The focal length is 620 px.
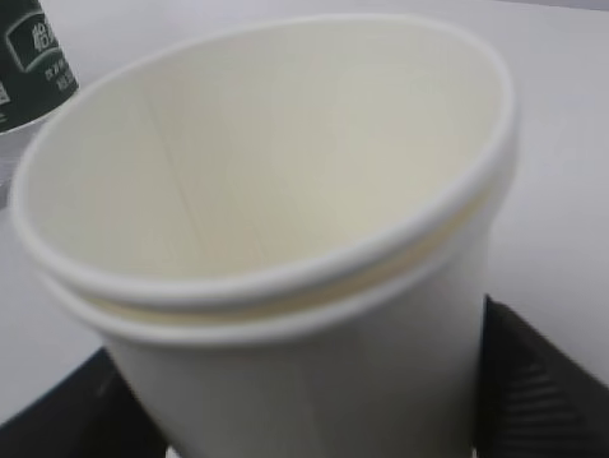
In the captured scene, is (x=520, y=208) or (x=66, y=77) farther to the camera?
(x=66, y=77)

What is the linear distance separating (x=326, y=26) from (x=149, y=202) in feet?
0.147

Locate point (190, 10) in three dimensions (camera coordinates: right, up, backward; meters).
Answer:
(-0.089, 0.171, -0.493)

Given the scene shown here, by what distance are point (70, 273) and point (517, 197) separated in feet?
0.558

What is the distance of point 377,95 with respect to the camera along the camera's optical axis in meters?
0.112

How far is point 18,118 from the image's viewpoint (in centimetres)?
27.2

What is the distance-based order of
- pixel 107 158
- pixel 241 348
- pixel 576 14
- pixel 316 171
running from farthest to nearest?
pixel 576 14 > pixel 316 171 > pixel 107 158 > pixel 241 348

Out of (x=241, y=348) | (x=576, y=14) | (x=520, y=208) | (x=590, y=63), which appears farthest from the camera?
(x=576, y=14)

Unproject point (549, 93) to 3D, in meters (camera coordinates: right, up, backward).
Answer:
(0.104, 0.057, -0.262)

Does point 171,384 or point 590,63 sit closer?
point 171,384

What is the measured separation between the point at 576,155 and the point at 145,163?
0.167m

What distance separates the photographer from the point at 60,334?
201mm

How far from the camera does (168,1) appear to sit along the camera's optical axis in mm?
531

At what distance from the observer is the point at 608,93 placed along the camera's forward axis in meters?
0.252

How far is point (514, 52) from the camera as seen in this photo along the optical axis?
0.994 ft

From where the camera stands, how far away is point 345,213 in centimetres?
12.9

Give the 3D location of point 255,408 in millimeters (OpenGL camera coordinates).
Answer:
(-6, -22, -78)

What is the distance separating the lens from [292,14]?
43.1cm

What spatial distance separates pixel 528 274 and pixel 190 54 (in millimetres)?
115

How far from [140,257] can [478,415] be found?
0.067 meters

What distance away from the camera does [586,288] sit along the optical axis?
6.64 inches

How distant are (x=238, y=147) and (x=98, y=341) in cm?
10.1

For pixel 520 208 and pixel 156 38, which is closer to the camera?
pixel 520 208
